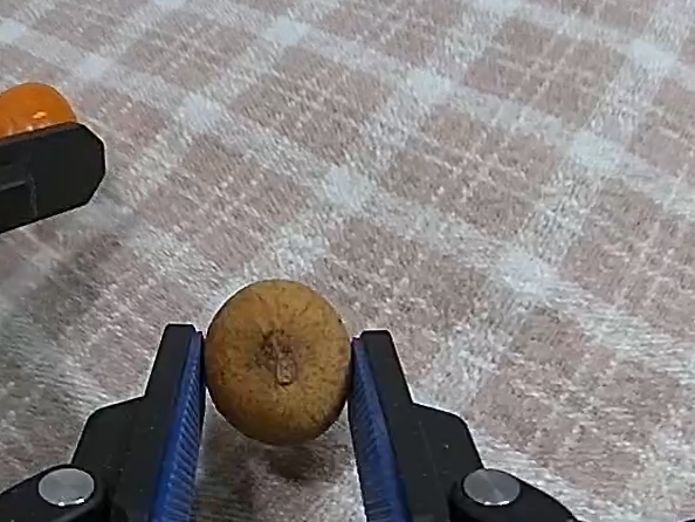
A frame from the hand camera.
Q1. If the camera were focused on the orange fruit at (28, 111), would switching to the round brown fruit at (275, 375) mean focusing farther away?
A1. no

Q2. If the round brown fruit at (275, 375) is dragged toward the orange fruit at (28, 111), which side of the round brown fruit at (275, 375) trails, left or right?
A2. right

Q3. If the camera were pointing due north, would the orange fruit at (28, 111) be west or east of the round brown fruit at (275, 375)?
A3. west

Q4. Moving straight from the camera at a steady speed, which of the orange fruit at (28, 111) or the round brown fruit at (275, 375) would be reached later?
A4. the orange fruit

